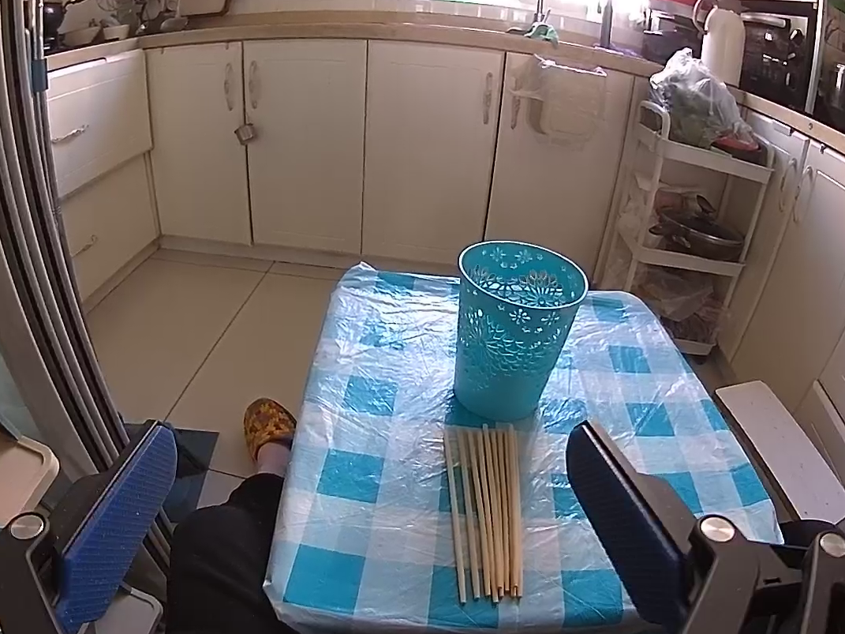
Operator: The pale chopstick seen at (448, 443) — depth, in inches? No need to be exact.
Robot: ~18 in
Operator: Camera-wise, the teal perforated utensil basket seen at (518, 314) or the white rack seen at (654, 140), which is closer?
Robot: the teal perforated utensil basket
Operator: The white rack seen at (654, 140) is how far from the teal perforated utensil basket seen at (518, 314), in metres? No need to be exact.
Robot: ~0.87 m
